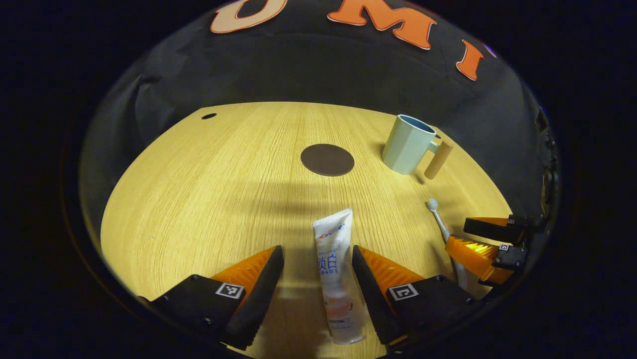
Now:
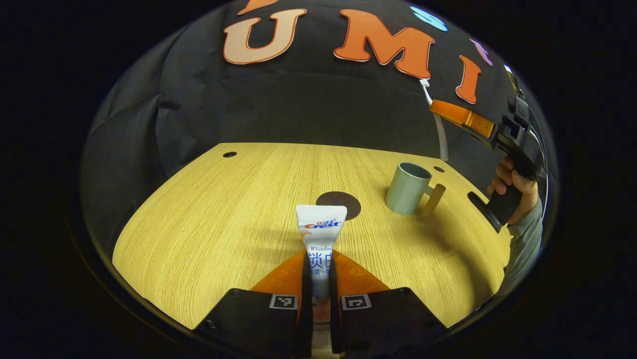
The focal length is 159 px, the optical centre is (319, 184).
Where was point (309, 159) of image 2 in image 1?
[295, 114]
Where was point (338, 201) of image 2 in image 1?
[327, 154]
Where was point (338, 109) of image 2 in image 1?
[328, 66]
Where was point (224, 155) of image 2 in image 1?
[202, 118]
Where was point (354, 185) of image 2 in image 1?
[345, 139]
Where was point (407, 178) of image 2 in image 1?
[409, 131]
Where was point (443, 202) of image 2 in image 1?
[445, 165]
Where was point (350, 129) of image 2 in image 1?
[341, 87]
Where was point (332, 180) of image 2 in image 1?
[320, 133]
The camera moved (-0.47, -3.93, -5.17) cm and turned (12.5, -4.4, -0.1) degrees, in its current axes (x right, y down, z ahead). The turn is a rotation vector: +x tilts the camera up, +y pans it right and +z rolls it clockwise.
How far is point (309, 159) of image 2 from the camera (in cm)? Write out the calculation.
Same point in image 1: (295, 114)
Lens distortion: too large to triangulate
Depth by eye ≈ 52.1 cm
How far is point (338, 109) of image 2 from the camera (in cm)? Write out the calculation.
Same point in image 1: (328, 66)
Lens distortion: too large to triangulate
Depth by eye ≈ 53.0 cm
